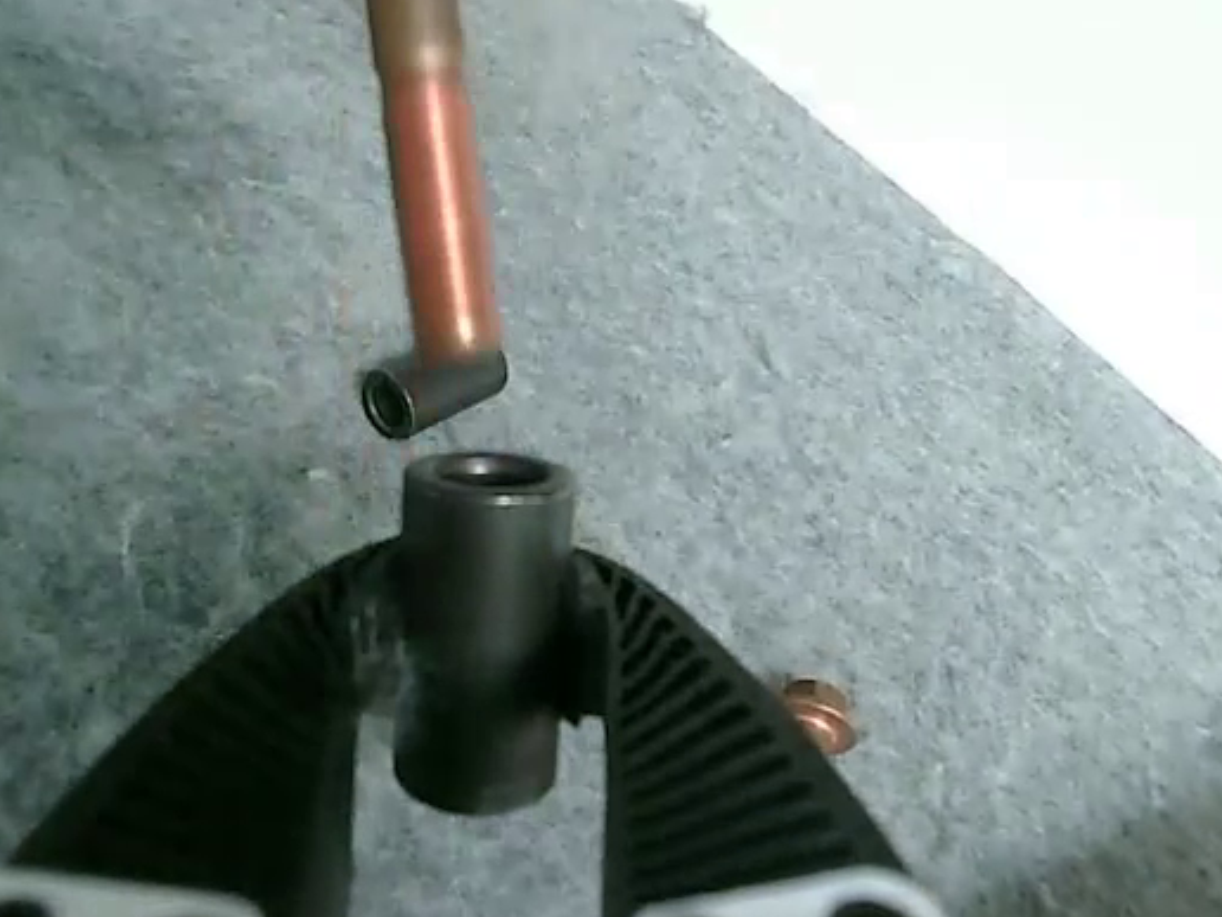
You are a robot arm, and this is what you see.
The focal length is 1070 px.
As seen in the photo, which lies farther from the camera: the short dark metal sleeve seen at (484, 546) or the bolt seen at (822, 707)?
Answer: The bolt
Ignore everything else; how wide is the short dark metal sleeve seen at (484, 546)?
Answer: 1.7 cm
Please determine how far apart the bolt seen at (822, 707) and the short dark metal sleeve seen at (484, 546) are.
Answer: 14.8 cm
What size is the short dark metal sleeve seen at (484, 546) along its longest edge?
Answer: 4.0 cm
